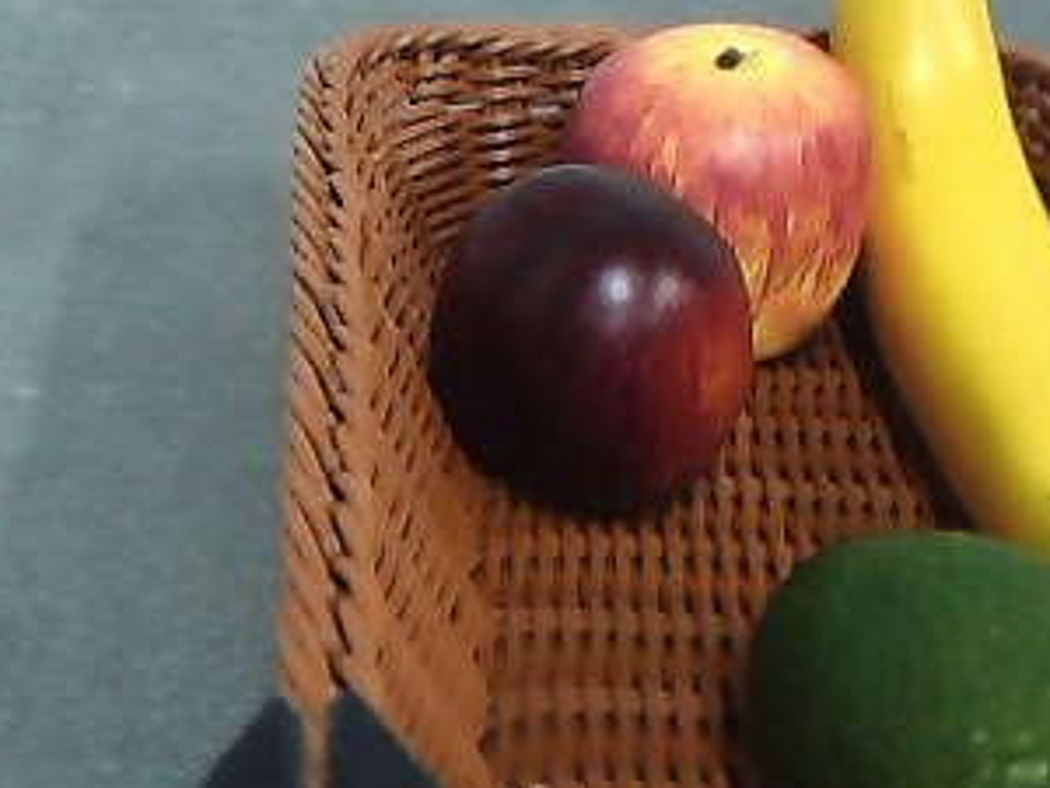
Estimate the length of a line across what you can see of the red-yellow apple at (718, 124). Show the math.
Physical size: about 6.9 cm
Opposite edges: (639, 40), (853, 267)
Size in the image = sqrt((853 - 639)^2 + (267 - 40)^2) = 312 px
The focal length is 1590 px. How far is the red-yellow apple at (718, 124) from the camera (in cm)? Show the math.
Distance from the camera = focal length * physical size / size in the image = 1590 * 6.9 / 312 = 35.2 cm
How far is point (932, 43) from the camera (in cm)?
35.7
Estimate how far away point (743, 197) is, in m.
0.330
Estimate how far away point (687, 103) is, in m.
0.338
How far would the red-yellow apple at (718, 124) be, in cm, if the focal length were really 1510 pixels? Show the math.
Distance from the camera = focal length * physical size / size in the image = 1510 * 6.9 / 312 = 33.4 cm
